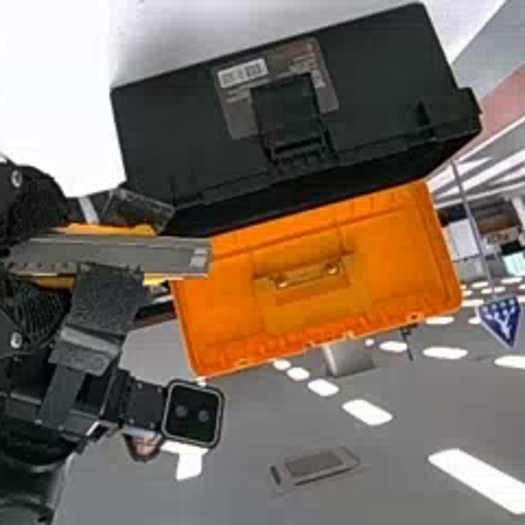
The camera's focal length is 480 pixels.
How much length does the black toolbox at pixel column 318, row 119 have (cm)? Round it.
About 32 cm.
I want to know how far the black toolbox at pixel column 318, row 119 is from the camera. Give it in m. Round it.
About 0.45 m.
